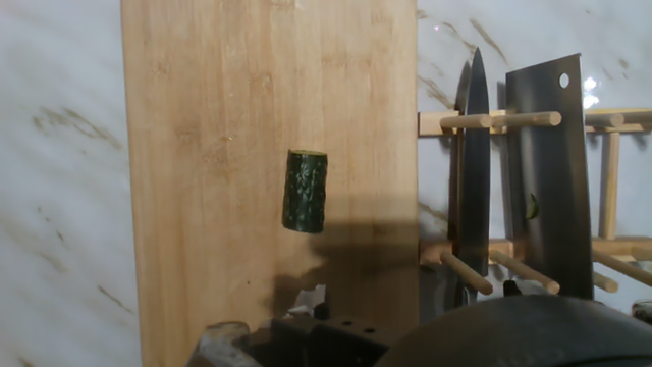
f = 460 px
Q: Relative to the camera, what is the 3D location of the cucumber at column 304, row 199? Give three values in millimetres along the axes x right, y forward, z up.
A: (-22, 350, -10)
